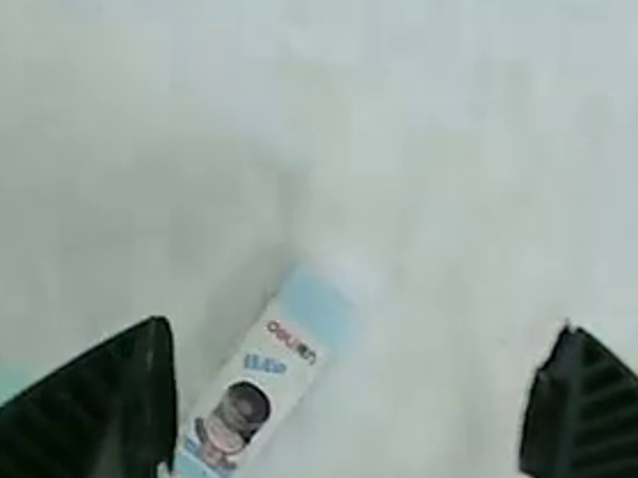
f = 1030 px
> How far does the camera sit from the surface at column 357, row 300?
About 22cm.
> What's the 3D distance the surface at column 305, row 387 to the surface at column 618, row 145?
Around 8cm, point to point.
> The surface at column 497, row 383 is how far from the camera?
It's about 22cm away.
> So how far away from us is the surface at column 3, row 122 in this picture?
About 24cm from the camera.
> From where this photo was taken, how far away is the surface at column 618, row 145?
Roughly 22cm.
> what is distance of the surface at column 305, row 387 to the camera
The depth is 22cm.
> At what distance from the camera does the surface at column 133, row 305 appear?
That's 23cm.
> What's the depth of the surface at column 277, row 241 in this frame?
The surface at column 277, row 241 sits about 23cm away.
